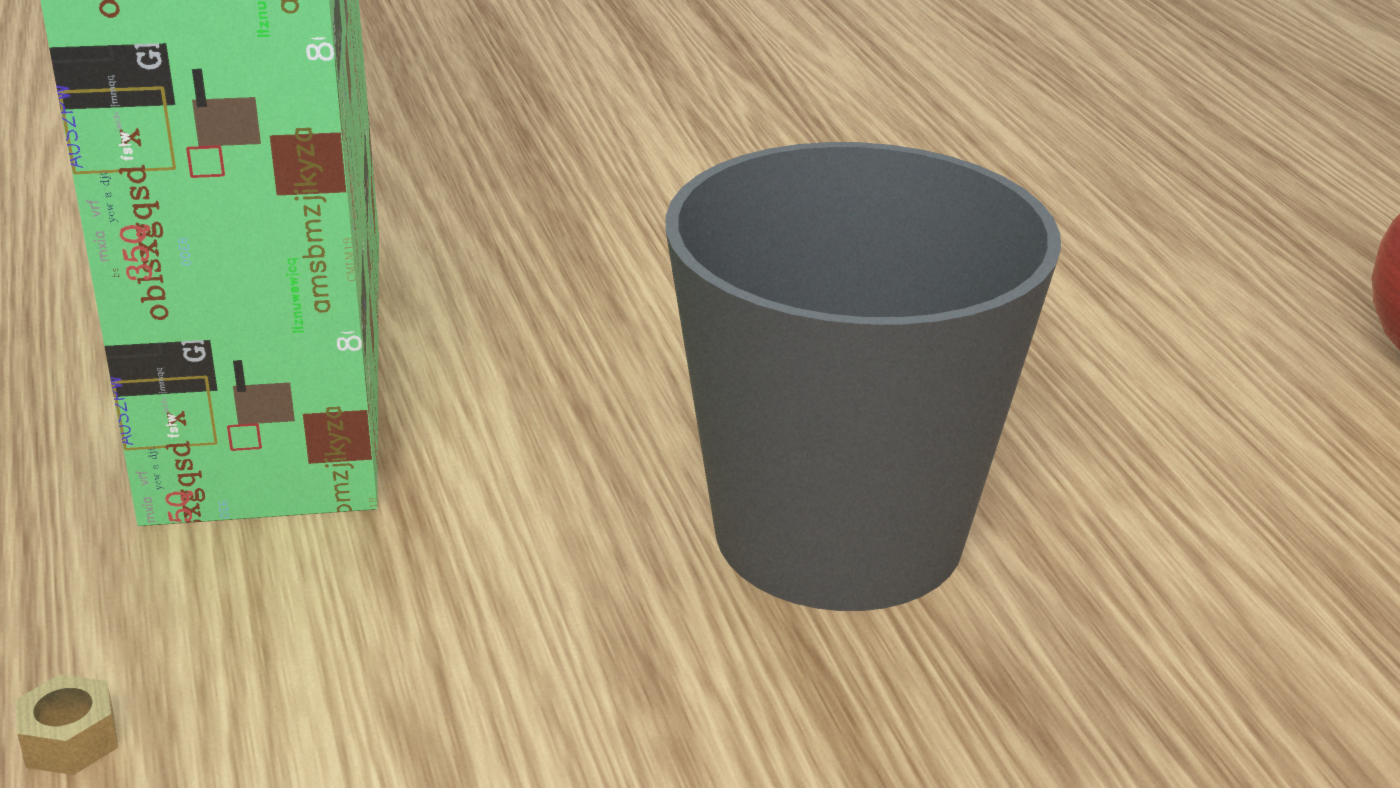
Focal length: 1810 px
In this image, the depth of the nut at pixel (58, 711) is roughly 399 mm.
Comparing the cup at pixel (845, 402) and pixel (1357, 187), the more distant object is pixel (1357, 187).
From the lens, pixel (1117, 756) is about 399 mm away.
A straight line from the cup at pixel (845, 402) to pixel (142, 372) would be 172 mm long.
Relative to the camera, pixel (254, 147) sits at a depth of 411 mm.
